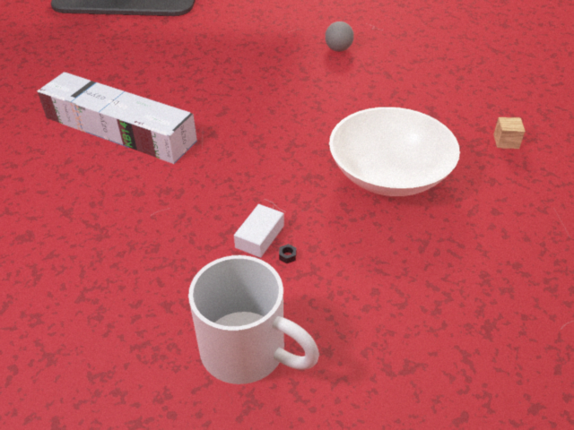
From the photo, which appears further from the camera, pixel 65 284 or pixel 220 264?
pixel 65 284

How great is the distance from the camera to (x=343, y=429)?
1.532 ft

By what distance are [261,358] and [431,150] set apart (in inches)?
12.72

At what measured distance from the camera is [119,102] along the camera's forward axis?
70.3 cm

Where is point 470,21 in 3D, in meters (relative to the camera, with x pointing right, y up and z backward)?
(0.272, 0.288, -0.914)

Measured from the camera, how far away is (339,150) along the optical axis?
2.181ft

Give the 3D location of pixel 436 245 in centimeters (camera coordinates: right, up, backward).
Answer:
(14.5, -2.9, -59.9)

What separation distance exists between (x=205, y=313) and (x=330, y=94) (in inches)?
14.91

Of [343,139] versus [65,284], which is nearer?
[65,284]

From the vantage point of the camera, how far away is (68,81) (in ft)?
2.410

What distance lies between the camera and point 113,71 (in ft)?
2.706

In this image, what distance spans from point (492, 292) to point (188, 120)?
36.6cm

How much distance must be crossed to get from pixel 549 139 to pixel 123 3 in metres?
0.643

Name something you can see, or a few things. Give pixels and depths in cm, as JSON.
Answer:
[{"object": "ball", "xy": [339, 36], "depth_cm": 82.6}, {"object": "bowl", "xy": [394, 150], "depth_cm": 69.4}]

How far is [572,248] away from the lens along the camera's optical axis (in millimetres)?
594

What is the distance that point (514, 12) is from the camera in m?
0.933

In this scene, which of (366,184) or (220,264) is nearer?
(220,264)

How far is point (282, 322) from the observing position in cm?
45.6
